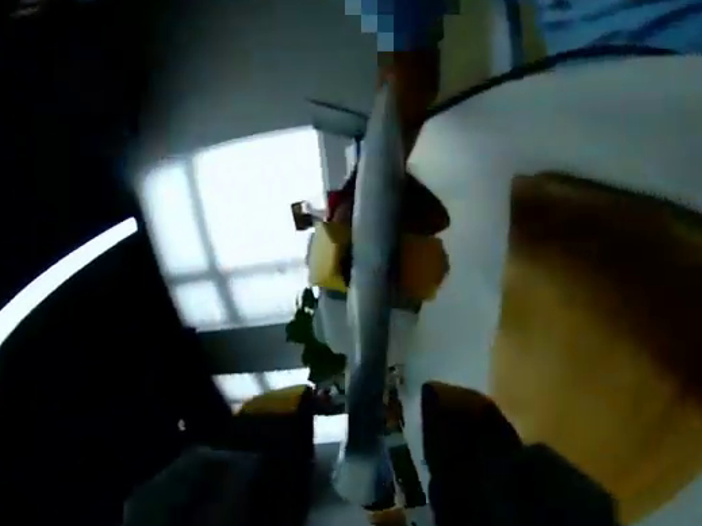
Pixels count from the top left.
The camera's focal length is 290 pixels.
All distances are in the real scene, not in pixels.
Going straight from point (164,271) to point (226,99) covers 1.7 m.
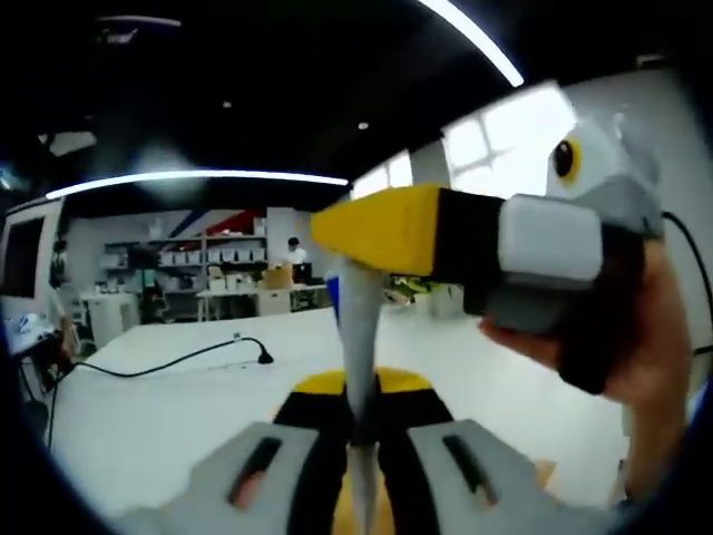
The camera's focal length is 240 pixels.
Going straight from point (460,333) to point (348,193) covers 4.5 m.
